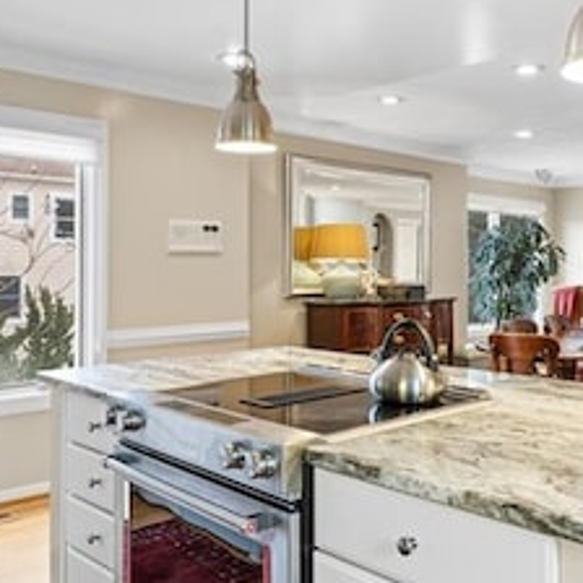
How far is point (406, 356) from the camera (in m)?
1.95
